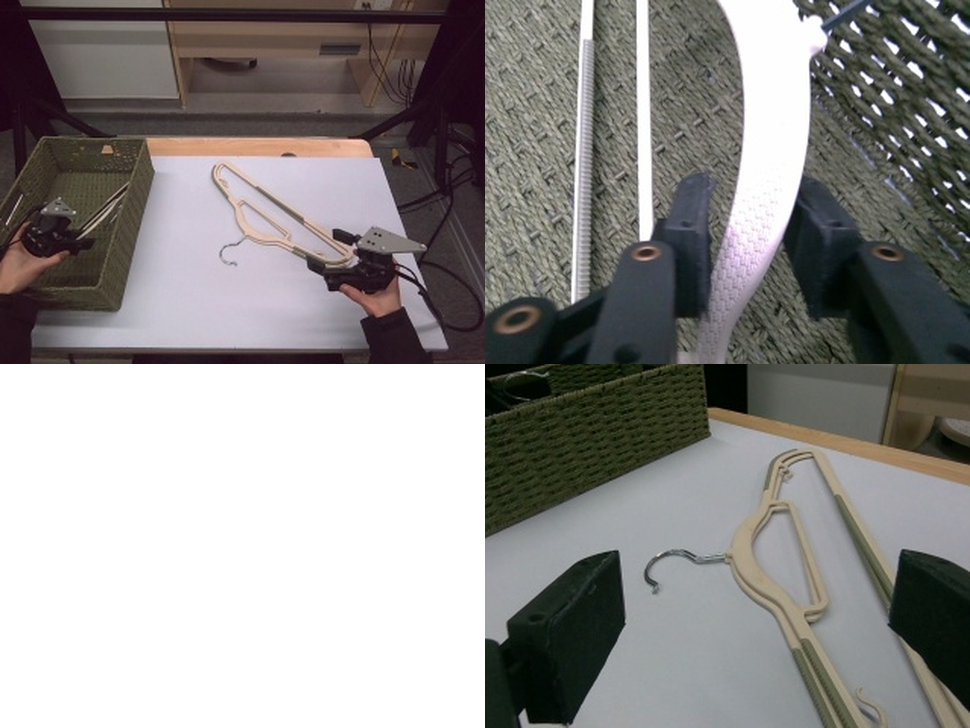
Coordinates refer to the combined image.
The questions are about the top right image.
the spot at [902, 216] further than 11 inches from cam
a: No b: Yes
a
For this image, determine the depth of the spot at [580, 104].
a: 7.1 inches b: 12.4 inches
a
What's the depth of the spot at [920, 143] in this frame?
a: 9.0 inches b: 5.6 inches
b
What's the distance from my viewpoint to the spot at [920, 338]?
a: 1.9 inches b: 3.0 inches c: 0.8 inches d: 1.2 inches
a
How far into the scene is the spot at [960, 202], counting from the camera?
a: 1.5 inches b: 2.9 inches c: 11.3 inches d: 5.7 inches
d
